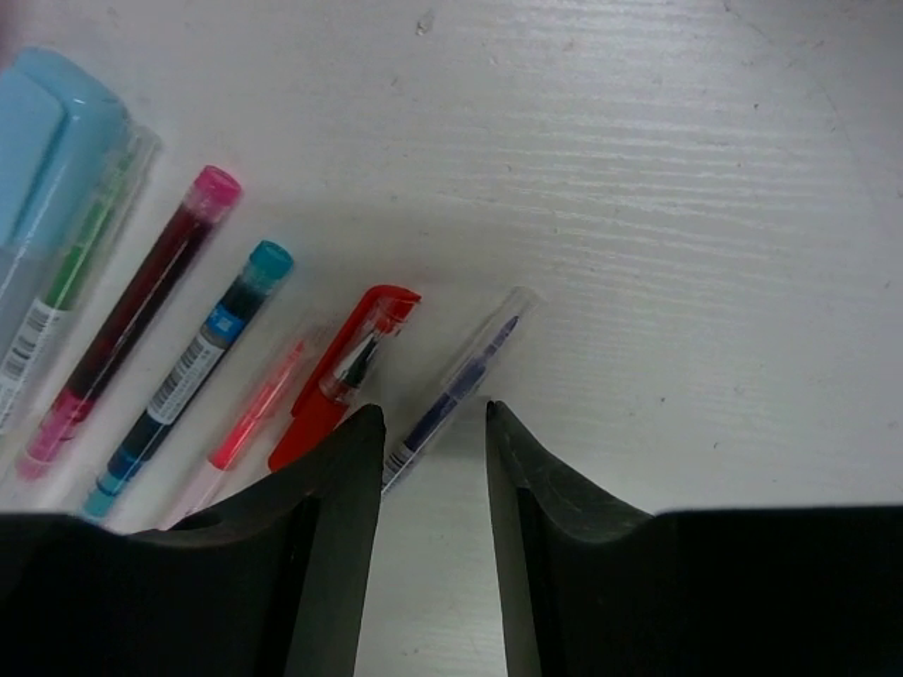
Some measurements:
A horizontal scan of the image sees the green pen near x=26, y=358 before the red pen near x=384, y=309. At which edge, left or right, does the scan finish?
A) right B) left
A
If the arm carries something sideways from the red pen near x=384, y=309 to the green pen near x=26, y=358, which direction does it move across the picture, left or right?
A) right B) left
B
